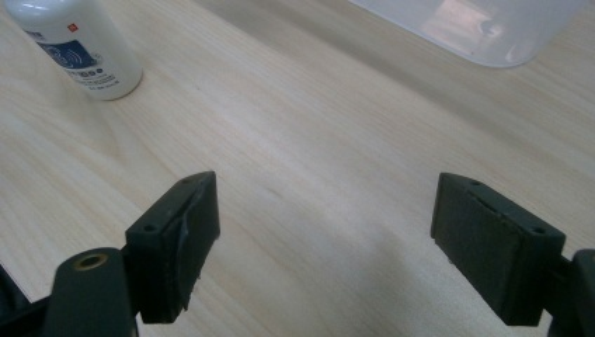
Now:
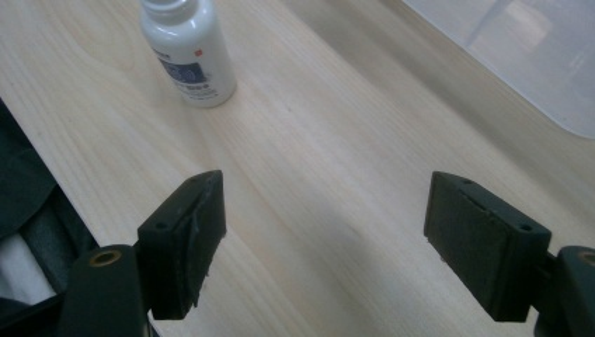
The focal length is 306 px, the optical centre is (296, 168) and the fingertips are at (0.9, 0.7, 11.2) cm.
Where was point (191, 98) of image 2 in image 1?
[91, 90]
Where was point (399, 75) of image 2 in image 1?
[306, 40]
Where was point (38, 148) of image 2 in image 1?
out of view
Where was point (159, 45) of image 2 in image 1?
[27, 23]
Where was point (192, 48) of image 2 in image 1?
[63, 22]
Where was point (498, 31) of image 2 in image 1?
out of view
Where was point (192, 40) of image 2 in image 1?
[62, 12]
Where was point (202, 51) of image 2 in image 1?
[77, 25]
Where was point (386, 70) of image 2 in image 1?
[292, 39]
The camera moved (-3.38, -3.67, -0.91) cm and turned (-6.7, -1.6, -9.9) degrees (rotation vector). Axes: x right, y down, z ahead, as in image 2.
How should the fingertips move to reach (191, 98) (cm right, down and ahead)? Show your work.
Same point in image 1: (91, 90)
Lens distortion: small
Corrected for the turn = (91, 90) rotated by (6.7, 1.6, 9.9) degrees = (114, 18)
Disparity in y = 18 - 98 = -80 px
Pixels from centre = 18 - 168 = -150 px
Depth = (focal length * move down - pixels from centre * move ahead) / disparity = (306 * (-3.67) - (-150) * (-0.91)) / (-80) = (-1123.02 - 136.5) / (-80) = -1259.52 / (-80) = 15.7 cm
Right of the camera = (x - centre x) * depth / focal length = (191 - 296) * 15.7 / 306 = -5.4 cm
Down from the camera = (y - centre y) * depth / focal length = (98 - 168) * 15.7 / 306 = -3.6 cm
Offset = (right, down, depth) - fingertips = (-5.4, -3.6, 15.7) - (0.9, 0.7, 11.2) = (-6.3, -4.3, 4.5) cm
Between the fingers? no
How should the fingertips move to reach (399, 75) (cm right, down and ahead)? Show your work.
Same point in image 1: (306, 40)
Lens distortion: small
Corrected for the turn = (306, 40) rotated by (6.7, 1.6, 9.9) degrees = (342, 0)
Disparity in y = 0 - 75 = -75 px
Pixels from centre = 0 - 168 = -168 px
Depth = (focal length * move down - pixels from centre * move ahead) / disparity = (306 * (-3.67) - (-168) * (-0.91)) / (-75) = (-1123.02 - 152.88) / (-75) = -1275.9 / (-75) = 17.0 cm
Right of the camera = (x - centre x) * depth / focal length = (399 - 296) * 17.0 / 306 = 5.7 cm
Down from the camera = (y - centre y) * depth / focal length = (75 - 168) * 17.0 / 306 = -5.2 cm
Offset = (right, down, depth) - fingertips = (5.7, -5.2, 17.0) - (0.9, 0.7, 11.2) = (4.8, -5.9, 5.8) cm
Between the fingers? no
